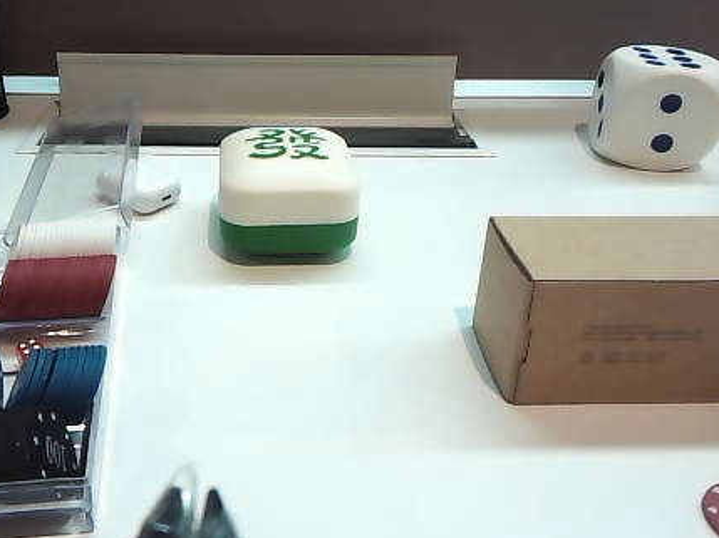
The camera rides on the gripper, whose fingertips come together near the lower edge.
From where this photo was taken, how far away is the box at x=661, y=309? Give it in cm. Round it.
From the viewpoint of this photo, the box at x=661, y=309 is 34 centimetres away.
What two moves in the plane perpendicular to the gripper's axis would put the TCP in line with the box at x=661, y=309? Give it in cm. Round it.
To line the gripper up with the box at x=661, y=309 in its own frame, it should move 18 centimetres to the right and 12 centimetres down.
